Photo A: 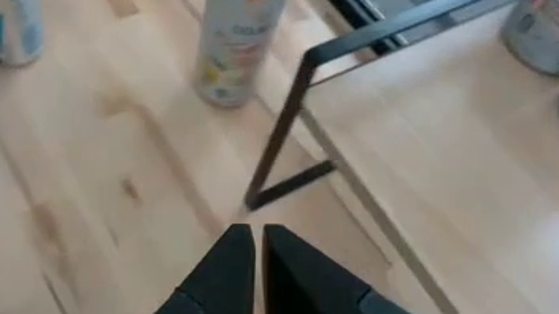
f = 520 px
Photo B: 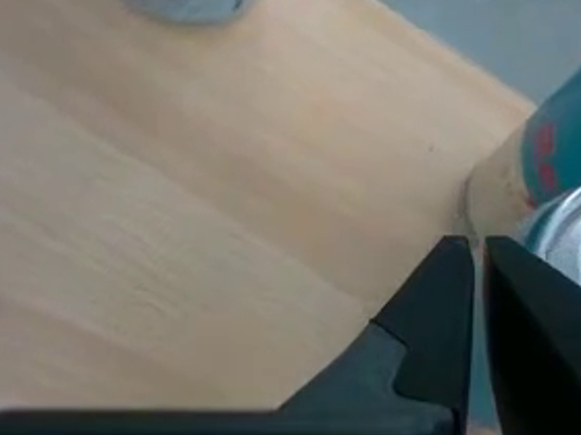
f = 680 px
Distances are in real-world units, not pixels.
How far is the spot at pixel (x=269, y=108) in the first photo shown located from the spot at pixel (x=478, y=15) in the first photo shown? 7.1 inches
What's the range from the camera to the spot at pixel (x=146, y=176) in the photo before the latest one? 15.8 inches
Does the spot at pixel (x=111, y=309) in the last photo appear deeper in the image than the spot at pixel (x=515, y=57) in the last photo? no
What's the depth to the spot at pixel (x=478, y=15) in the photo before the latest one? 14.1 inches
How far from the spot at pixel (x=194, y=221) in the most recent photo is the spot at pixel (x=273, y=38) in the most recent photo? 3.0 inches
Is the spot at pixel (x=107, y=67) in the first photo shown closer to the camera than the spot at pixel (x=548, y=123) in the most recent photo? no
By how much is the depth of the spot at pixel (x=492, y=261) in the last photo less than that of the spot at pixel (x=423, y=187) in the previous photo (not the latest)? 7.2 inches
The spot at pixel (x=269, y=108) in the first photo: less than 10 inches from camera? no
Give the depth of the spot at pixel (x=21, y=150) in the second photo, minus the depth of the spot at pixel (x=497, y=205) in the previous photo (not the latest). -1.6 inches
